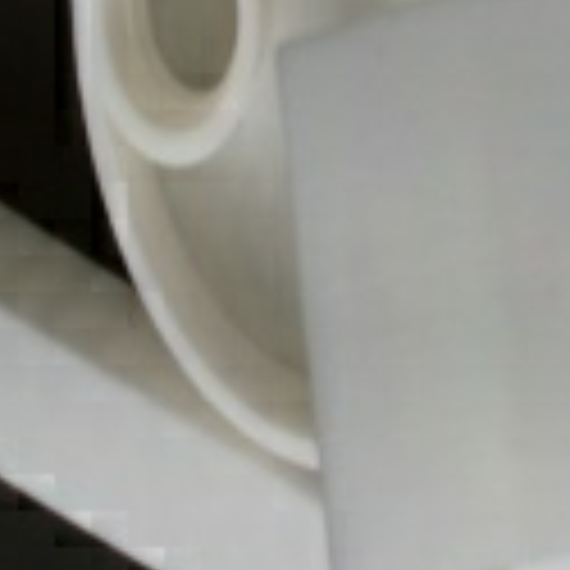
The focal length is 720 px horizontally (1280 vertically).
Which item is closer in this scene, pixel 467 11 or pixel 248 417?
pixel 467 11

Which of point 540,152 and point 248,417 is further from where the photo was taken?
point 248,417

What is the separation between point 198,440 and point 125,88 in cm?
4.0

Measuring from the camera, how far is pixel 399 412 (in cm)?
7.5

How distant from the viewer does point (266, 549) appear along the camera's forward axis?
5.78 inches

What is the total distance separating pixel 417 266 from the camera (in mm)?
73

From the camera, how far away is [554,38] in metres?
0.068

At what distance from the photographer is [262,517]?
146 mm

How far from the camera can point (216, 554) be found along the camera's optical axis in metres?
0.148

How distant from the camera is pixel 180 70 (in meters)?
0.159

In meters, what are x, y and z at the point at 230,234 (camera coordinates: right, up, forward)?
(-0.012, 0.006, 0.159)

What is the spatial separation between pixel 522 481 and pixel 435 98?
0.98 inches

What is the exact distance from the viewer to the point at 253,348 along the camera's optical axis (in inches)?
6.31

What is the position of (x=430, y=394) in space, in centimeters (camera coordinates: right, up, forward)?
(1.5, -0.6, 7.4)

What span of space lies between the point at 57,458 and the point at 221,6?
0.062 metres

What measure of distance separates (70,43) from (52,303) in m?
0.035

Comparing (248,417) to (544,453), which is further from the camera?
(248,417)

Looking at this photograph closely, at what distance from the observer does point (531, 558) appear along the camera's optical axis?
0.075 m

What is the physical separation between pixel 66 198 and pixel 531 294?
12.8 cm

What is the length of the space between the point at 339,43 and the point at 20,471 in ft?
0.346

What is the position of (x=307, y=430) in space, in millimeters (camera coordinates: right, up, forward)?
(5, -17, 146)
